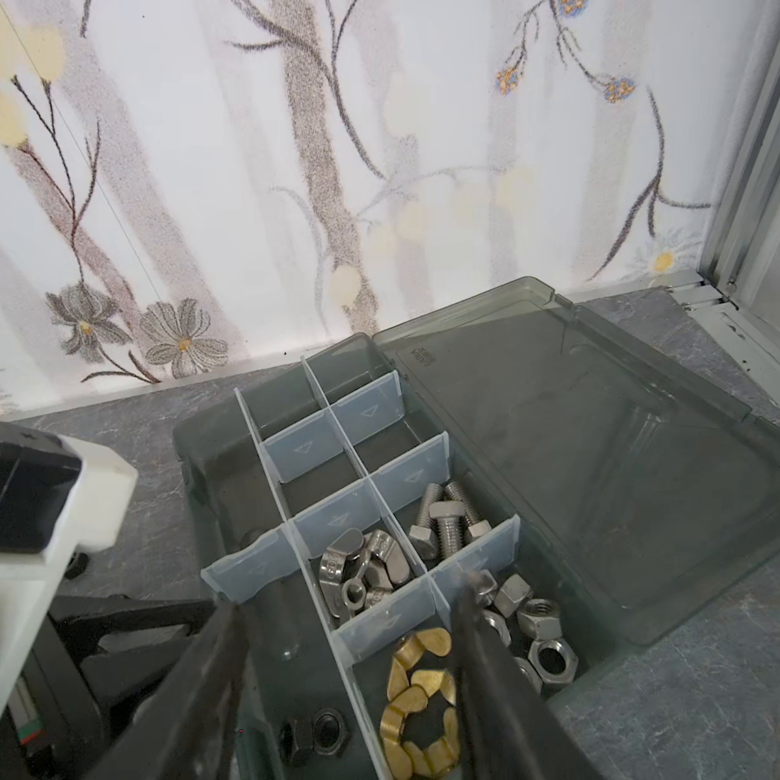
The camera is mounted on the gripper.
Prompt: Which direction, left or right from the camera's perspective, does the hex nut near (515,591) travel if someone pushes it directly away from the black nut near (294,732)?
Response: right

Prompt: If you widened the canvas to add room next to the hex nut near (515,591) on the side away from the black nut near (294,732), which edge would you extend, right or left?
Response: right

Prompt: If you crop this photo from the bottom edge upward, is the black nut near (294,732) the last of the two to be cut away, compared with the hex nut near (515,591)?
Response: no

Prompt: Where would you grab the smoky grey plastic organizer box near (641,491), its right or left side, to pull it in toward the middle of the image?
Response: left

Prompt: Sorting by position in the frame with the lowest in the image listed first, which of the hex nut near (515,591) or the black nut near (294,732) comes first?
Response: the black nut

